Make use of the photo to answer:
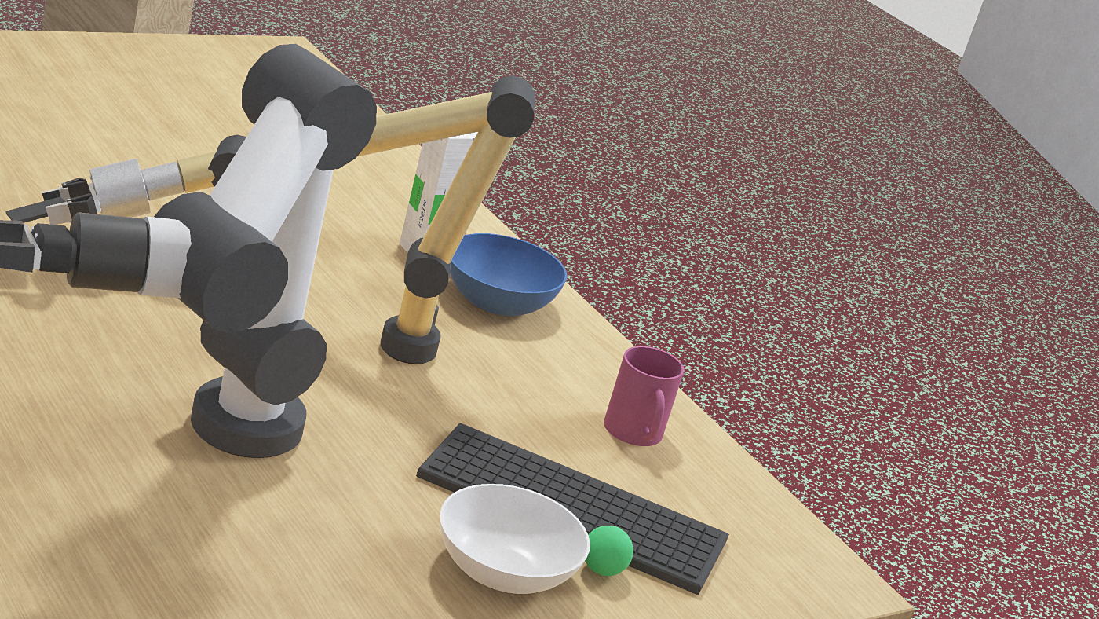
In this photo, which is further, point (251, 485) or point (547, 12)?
point (547, 12)

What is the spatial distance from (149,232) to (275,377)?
350mm

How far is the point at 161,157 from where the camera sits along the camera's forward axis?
2707mm

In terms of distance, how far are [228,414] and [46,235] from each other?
17.60 inches

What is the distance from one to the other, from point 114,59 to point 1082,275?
12.005ft

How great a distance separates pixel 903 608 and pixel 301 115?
91.3 cm

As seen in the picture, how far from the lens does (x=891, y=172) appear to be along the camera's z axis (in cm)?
612.0

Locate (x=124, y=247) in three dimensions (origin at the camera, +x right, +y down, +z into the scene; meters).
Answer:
(-0.402, -0.058, 1.704)

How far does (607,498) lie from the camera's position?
2147 mm

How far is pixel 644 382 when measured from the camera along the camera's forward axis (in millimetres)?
2265

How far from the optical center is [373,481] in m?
2.087

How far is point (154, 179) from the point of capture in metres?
2.305

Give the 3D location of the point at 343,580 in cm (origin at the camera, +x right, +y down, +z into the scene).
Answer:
(-21.9, 28.8, 191.0)

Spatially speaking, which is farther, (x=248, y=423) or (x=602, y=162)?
(x=602, y=162)

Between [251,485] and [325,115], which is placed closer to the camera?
[325,115]

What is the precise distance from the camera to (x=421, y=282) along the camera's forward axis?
2.295 meters

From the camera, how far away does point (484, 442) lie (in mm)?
2193

